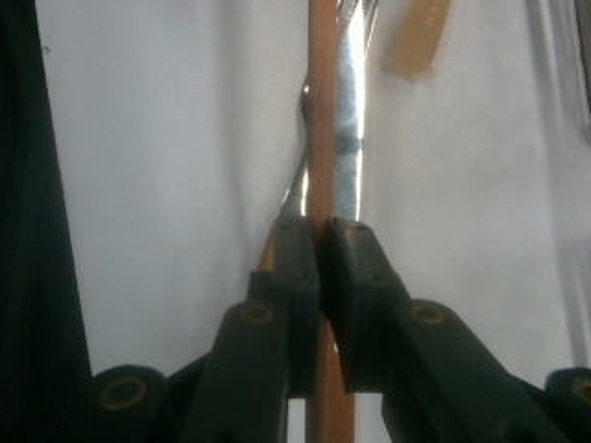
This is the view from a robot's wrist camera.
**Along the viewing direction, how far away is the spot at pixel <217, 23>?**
17.3 cm

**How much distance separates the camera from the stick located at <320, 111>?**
8.3 cm

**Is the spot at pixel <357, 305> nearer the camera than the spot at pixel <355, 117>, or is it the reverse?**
the spot at pixel <357, 305>

